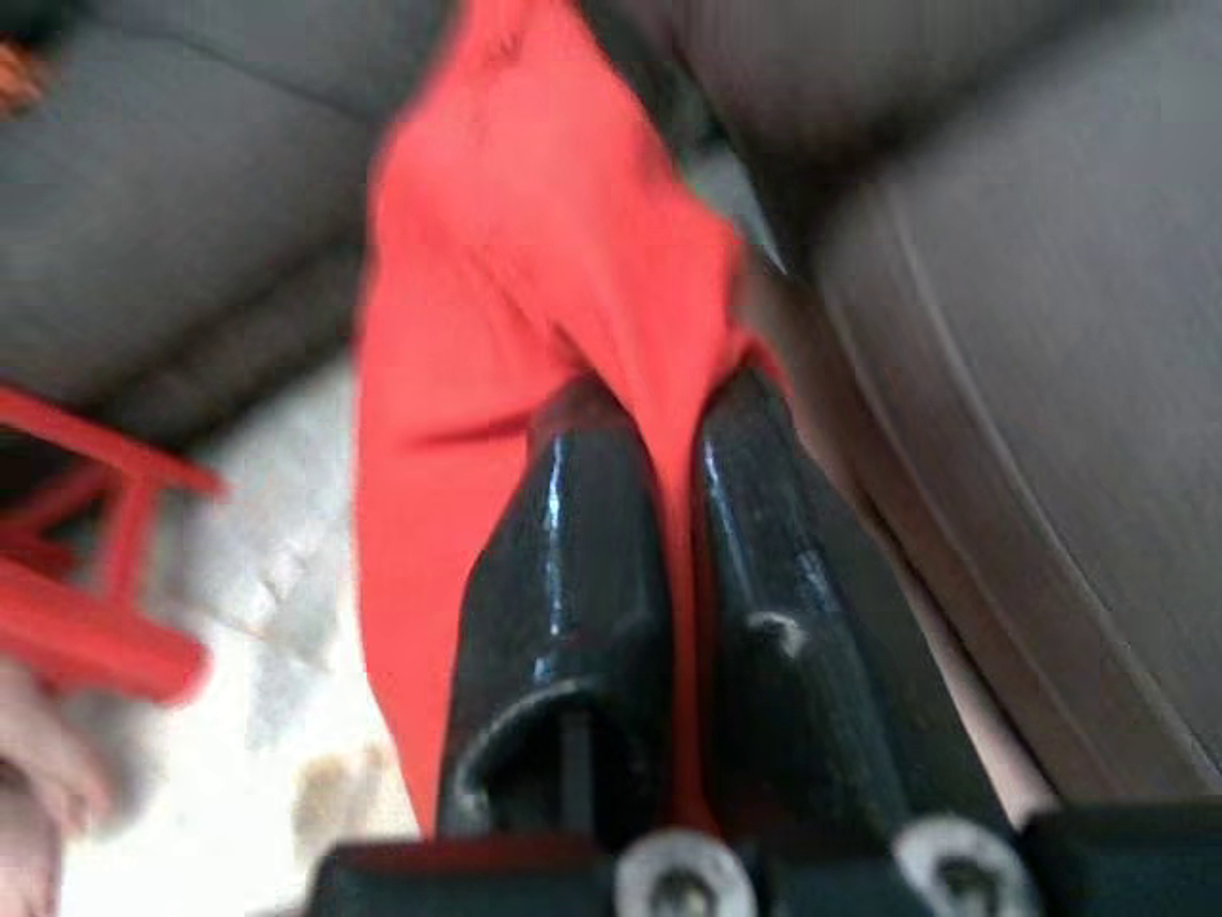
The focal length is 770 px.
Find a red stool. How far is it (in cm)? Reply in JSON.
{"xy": [86, 639], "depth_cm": 79.3}
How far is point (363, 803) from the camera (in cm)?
67.9
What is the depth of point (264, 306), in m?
0.89
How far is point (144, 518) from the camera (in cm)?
90.4
